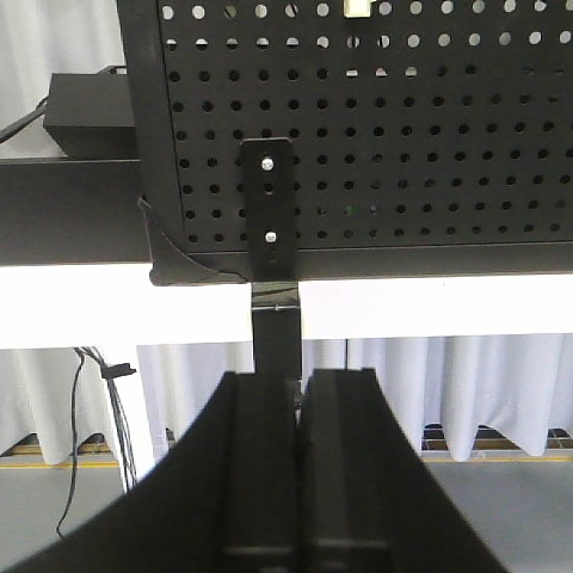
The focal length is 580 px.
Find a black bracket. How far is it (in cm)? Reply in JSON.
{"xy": [265, 158], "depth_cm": 33.5}
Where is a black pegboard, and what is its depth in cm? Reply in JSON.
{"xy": [476, 122], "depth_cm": 33.1}
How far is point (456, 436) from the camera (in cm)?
133.4
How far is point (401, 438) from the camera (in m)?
0.090
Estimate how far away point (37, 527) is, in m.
1.212
